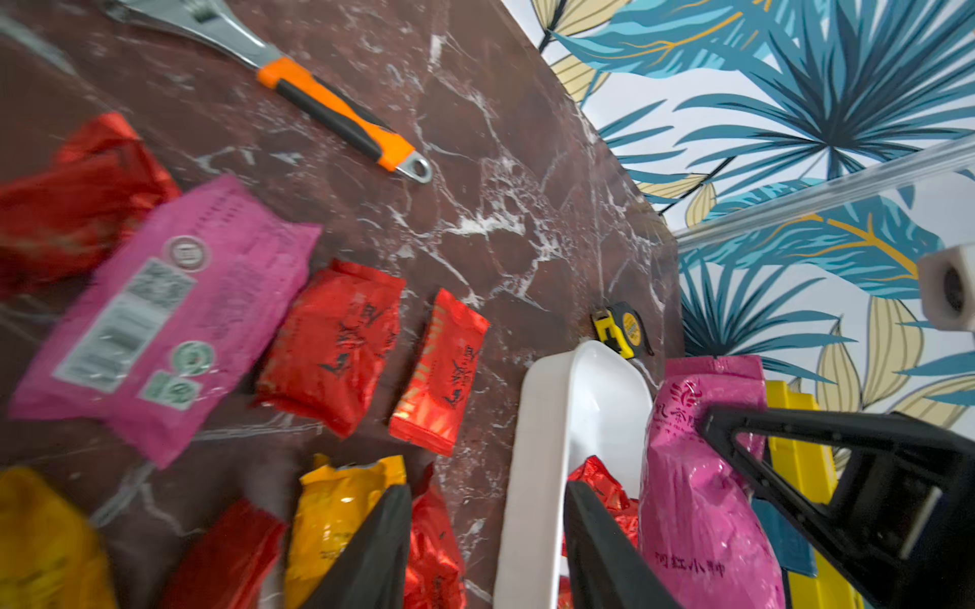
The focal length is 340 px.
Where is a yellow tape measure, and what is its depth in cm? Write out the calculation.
Location: (617, 322)
Opposite edges: (611, 306), (630, 358)
Apparent span = sqrt((630 - 611)**2 + (358 - 306)**2) = 55 px
True span ~ 6.6 cm
Depth = focal length * true span / apparent span = 340 * 6.6 / 55 = 40.8 cm
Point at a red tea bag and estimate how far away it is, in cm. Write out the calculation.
Location: (428, 415)
Opposite edges: (418, 444), (469, 308)
Apparent span = sqrt((469 - 418)**2 + (444 - 308)**2) = 145 px
True span ~ 10.5 cm
Depth = focal length * true span / apparent span = 340 * 10.5 / 145 = 24.6 cm
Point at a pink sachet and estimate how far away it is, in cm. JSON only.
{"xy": [164, 333], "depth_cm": 13.9}
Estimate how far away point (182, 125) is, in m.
0.180
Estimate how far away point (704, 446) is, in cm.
16.8
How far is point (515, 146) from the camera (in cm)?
39.0
